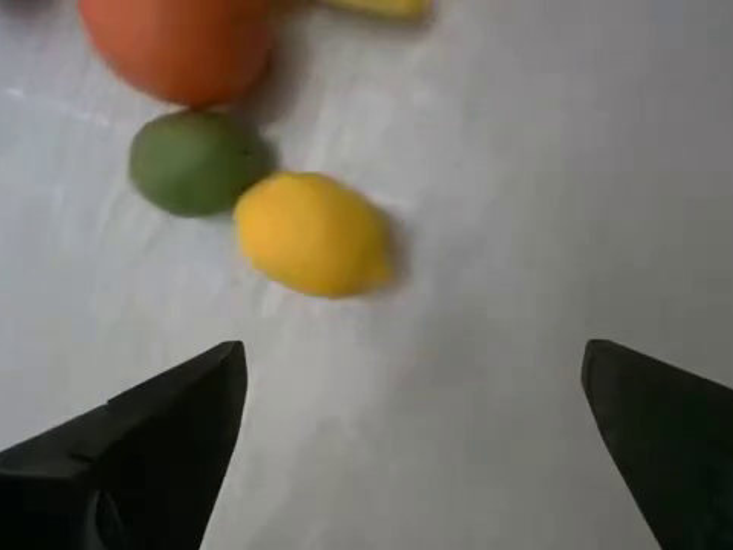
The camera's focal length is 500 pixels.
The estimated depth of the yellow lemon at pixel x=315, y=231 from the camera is 18.6 centimeters.
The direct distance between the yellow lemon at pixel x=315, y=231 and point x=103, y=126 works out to 15.3 centimeters.
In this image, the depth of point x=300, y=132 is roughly 24.2 centimeters.
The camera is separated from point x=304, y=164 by 24.2 centimeters.
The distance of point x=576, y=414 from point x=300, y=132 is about 18.5 centimeters.
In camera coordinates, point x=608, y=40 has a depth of 21.7 centimeters.
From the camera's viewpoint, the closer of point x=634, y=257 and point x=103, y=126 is point x=634, y=257.
